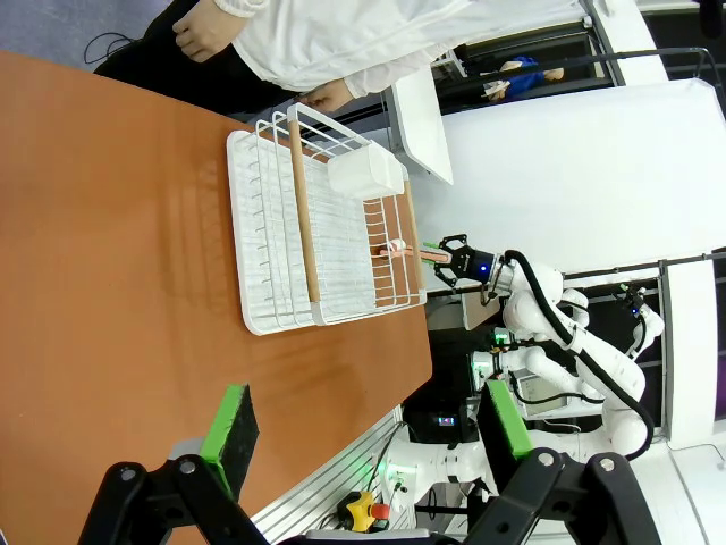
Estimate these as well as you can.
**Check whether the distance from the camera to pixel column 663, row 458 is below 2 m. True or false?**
False.

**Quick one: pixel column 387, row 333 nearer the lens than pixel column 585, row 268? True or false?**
True.

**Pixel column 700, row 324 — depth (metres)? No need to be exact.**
About 2.5 m.

